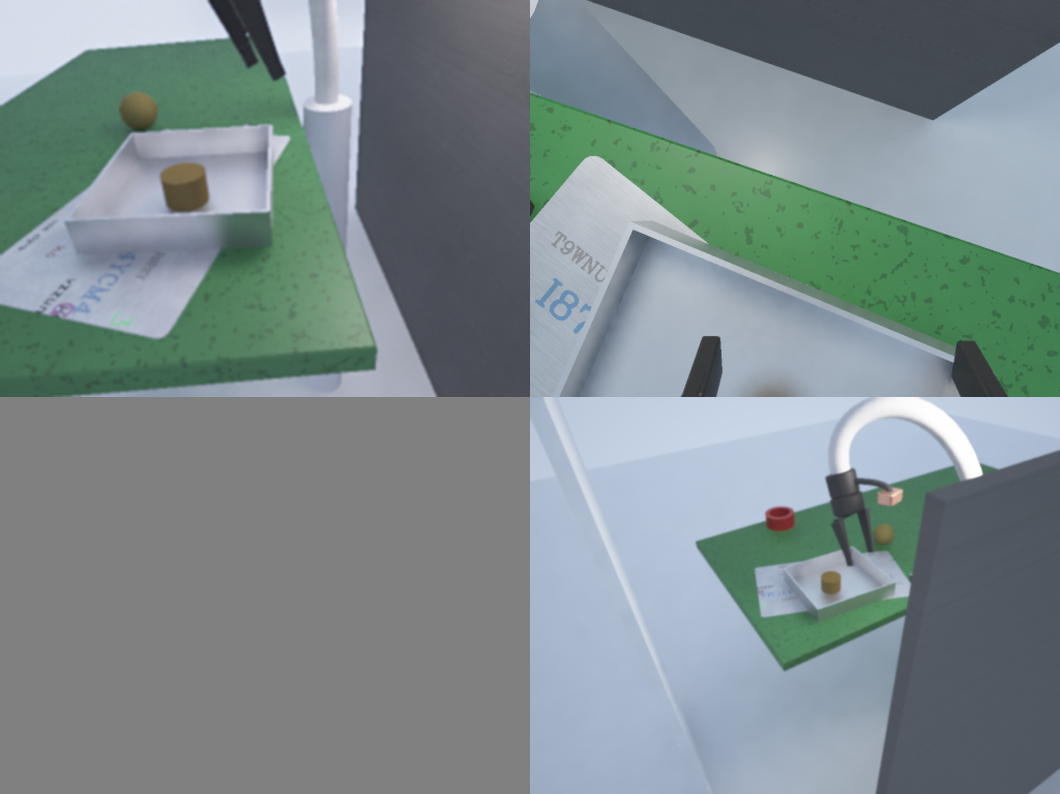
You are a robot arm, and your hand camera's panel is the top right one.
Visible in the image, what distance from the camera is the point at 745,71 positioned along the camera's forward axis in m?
1.100

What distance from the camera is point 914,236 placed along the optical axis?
303 mm

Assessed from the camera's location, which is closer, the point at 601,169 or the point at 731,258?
the point at 731,258

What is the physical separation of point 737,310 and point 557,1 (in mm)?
254

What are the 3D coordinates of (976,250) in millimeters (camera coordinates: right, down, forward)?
(129, 37, 304)

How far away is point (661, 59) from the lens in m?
1.093

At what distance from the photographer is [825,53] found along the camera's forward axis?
0.920 metres

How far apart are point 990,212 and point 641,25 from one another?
1.020 meters

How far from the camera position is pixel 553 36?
31.0 centimetres

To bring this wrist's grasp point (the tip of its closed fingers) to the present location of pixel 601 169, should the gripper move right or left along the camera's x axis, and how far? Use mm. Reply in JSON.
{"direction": "left", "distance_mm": 148}

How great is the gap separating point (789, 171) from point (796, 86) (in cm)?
22.1

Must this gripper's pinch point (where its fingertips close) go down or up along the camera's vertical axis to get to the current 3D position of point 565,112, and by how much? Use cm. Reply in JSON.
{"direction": "up", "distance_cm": 11.4}

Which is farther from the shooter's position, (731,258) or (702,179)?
(702,179)

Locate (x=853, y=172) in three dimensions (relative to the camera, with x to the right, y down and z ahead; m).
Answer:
(0.150, -0.065, 1.100)

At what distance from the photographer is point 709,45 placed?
1099 millimetres

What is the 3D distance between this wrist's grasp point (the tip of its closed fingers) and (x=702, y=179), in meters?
0.186

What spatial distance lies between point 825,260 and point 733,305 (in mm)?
70

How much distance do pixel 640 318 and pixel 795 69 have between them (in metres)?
0.898

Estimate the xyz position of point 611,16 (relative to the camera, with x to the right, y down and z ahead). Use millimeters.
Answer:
(-470, -464, 1092)

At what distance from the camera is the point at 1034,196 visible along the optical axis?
111.5 centimetres

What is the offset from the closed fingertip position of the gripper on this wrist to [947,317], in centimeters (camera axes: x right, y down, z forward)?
(9.3, 3.1, 15.7)

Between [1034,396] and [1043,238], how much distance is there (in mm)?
940

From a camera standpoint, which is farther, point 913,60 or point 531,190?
point 913,60

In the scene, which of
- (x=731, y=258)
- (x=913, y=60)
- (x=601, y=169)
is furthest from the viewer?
(x=913, y=60)

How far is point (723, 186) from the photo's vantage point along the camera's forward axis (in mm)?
299

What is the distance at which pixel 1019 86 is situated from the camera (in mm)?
1126

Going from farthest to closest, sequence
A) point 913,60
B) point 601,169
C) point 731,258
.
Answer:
point 913,60 > point 601,169 > point 731,258
